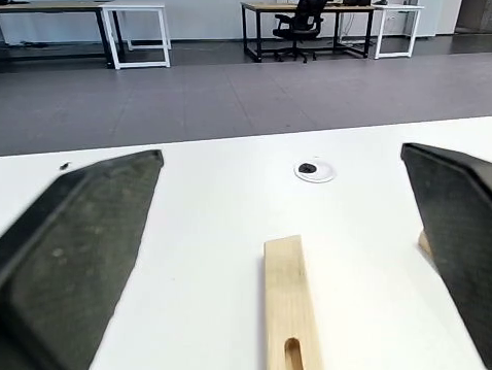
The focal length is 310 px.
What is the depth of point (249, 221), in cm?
35.9
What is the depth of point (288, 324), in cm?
23.5
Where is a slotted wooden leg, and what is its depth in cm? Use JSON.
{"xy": [293, 348], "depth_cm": 22.3}
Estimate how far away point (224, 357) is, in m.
0.227
